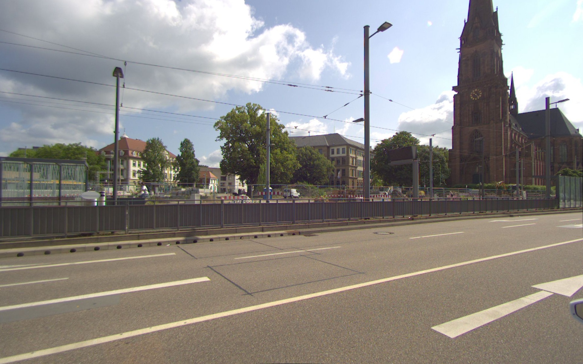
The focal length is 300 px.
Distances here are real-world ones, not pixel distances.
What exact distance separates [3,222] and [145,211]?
3133 millimetres

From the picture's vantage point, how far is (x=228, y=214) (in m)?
10.4

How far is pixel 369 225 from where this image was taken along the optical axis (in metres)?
12.9

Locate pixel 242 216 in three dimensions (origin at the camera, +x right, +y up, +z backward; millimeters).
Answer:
(-1817, -1082, -10547)

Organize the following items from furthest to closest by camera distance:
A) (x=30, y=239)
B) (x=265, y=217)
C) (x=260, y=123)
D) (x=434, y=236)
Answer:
1. (x=260, y=123)
2. (x=265, y=217)
3. (x=434, y=236)
4. (x=30, y=239)

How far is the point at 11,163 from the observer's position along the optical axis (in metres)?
15.4

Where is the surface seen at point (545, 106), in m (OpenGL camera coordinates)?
(20.51, 6.12, -24.35)

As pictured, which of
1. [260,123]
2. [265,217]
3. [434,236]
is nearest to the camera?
[434,236]

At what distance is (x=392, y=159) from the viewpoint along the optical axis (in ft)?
55.2

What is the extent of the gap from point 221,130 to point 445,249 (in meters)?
60.0

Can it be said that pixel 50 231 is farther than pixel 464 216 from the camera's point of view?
No

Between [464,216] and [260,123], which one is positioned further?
[260,123]

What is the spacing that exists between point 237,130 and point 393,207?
5965cm

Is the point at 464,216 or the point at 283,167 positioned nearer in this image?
the point at 464,216

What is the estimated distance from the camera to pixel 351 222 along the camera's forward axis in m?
13.0

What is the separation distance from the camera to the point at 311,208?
12.1 metres

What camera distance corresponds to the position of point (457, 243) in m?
7.98

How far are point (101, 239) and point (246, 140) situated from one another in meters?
62.1

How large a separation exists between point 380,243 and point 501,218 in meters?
10.8

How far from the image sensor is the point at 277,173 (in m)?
74.8

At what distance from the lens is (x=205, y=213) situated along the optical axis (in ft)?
32.5

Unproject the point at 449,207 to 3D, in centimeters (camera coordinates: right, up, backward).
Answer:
(890, -128, -1711)

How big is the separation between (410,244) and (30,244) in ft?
31.8
